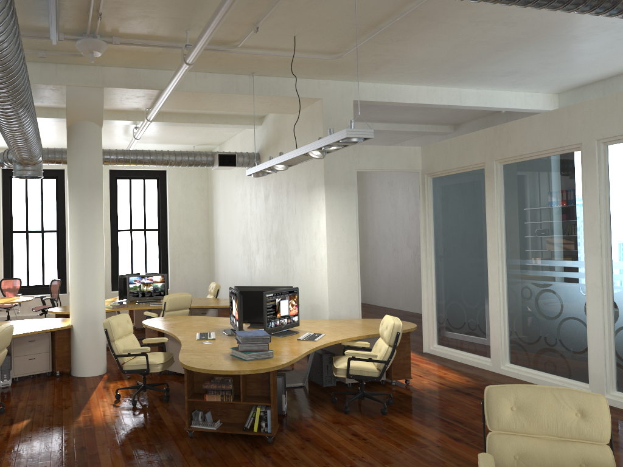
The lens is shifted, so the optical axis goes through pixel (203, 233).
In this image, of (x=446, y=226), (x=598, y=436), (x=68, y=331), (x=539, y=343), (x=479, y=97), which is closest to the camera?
(x=598, y=436)

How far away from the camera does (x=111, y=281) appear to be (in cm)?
1445

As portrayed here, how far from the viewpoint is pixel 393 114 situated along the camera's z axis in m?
11.0

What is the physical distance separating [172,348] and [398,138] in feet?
29.7

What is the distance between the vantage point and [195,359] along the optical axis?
5325mm

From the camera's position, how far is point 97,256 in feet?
25.9

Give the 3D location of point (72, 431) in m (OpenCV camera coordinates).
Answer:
(-1.34, 2.02, 5.50)

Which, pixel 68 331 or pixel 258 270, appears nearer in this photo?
pixel 68 331

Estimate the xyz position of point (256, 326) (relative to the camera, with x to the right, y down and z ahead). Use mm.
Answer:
(706, 1243, 7227)

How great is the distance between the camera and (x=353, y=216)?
28.3ft

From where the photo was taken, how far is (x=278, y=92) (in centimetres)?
834

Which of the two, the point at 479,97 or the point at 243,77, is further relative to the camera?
the point at 479,97

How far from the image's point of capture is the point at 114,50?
707cm

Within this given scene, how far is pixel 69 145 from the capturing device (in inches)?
312

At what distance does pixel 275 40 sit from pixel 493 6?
2.45 m

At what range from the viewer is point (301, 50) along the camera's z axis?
7.20m

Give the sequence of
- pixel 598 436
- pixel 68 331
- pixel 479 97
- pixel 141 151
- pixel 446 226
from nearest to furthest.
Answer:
pixel 598 436, pixel 68 331, pixel 446 226, pixel 479 97, pixel 141 151

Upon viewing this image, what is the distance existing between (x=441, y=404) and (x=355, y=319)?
1.88m

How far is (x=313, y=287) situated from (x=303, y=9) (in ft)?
15.0

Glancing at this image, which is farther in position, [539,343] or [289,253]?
[289,253]

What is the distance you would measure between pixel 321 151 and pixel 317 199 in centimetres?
277

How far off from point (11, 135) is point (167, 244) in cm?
842

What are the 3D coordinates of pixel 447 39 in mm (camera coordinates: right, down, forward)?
(3139, -2496, 6949)
